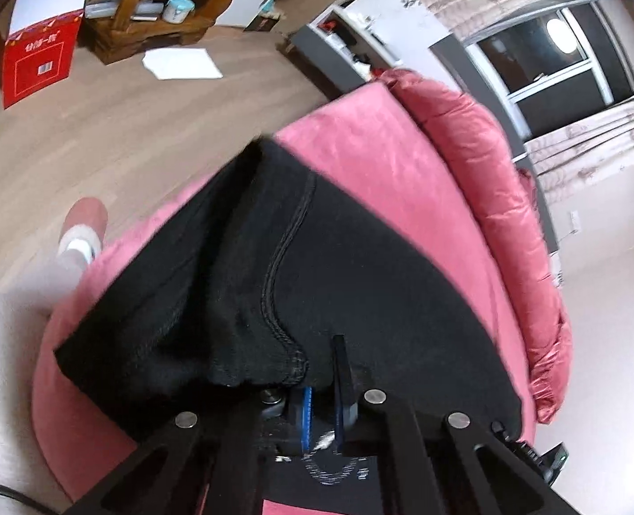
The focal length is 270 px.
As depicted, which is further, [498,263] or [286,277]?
[498,263]

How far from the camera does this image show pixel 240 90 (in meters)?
0.938

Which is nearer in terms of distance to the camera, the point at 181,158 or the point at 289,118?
the point at 181,158

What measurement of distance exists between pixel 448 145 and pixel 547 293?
65.2cm

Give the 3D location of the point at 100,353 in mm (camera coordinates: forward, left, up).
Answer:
(88, 98, -42)

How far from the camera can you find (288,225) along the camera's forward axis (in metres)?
0.173

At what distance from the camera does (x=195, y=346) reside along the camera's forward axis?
0.110 m

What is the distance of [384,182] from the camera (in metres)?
0.345

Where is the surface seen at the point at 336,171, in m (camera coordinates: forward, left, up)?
(0.285, -0.021, 0.094)

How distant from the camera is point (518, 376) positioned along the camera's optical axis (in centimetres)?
61.1

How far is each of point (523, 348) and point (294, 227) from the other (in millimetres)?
1088

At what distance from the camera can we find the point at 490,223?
0.658 metres

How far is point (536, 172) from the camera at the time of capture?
141.7 cm

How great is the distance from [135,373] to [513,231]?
86.4cm

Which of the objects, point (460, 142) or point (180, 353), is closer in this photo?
point (180, 353)

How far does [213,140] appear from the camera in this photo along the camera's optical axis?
76.0cm

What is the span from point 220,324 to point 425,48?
1.886 metres

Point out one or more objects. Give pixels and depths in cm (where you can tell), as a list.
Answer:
- white sheet (180, 63): 76.1 cm
- round pink cushioned seat (372, 146): 37.2 cm
- puffy pink backrest (482, 150): 57.4 cm
- wooden floor (128, 128): 56.0 cm
- red box (39, 65)
- window (563, 57)
